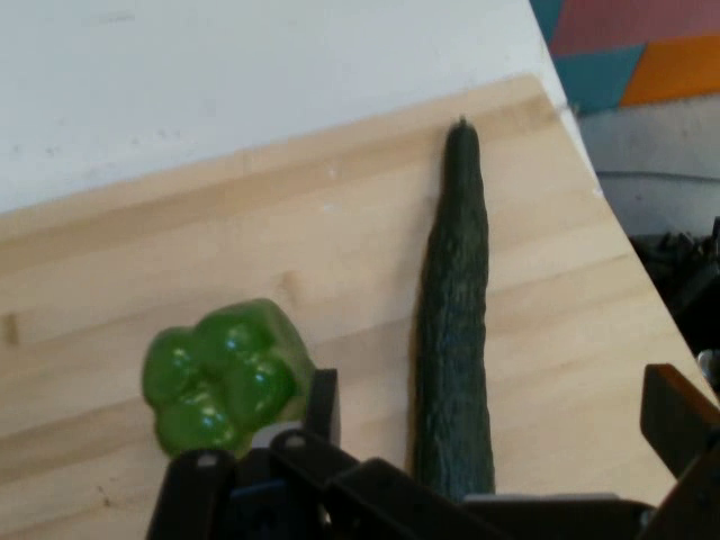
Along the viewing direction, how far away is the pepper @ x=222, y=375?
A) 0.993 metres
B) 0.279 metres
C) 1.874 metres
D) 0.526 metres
B

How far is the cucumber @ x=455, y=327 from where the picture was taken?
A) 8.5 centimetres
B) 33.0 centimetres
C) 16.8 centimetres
B

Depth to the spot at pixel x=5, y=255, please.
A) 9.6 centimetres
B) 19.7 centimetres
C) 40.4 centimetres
C

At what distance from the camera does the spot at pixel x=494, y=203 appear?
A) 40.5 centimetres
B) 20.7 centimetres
A

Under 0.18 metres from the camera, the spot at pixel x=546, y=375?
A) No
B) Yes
A

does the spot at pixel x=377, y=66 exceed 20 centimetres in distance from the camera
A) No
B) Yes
B

